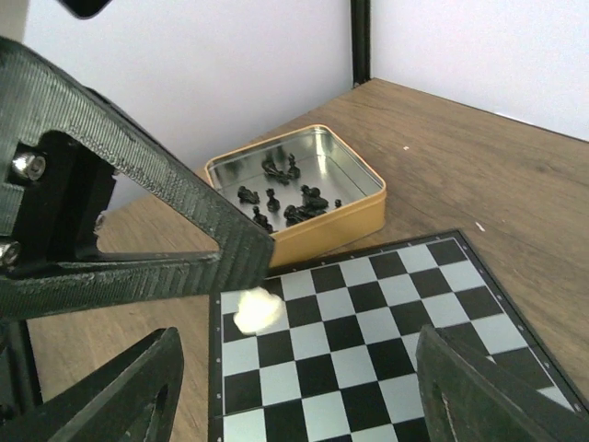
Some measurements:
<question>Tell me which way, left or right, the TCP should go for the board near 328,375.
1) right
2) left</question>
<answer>1) right</answer>
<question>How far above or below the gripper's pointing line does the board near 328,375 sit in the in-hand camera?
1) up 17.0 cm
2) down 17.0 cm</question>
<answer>2) down 17.0 cm</answer>
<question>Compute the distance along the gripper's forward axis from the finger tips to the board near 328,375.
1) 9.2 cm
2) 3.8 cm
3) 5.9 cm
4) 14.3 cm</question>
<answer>4) 14.3 cm</answer>
